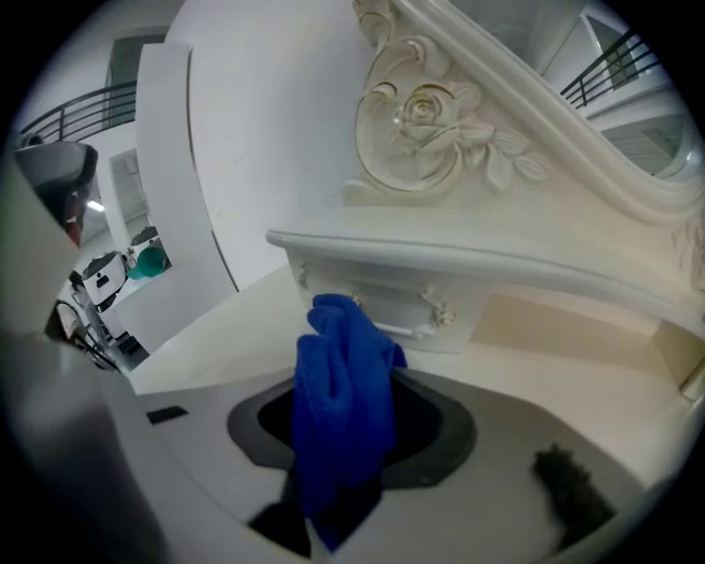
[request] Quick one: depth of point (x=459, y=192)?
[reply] 14.1 cm
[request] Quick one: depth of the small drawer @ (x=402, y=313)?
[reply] 10.7 cm
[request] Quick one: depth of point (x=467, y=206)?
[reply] 14.3 cm
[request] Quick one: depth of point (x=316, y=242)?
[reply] 10.2 cm
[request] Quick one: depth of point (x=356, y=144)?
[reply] 16.3 cm
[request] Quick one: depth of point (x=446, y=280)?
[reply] 8.3 cm
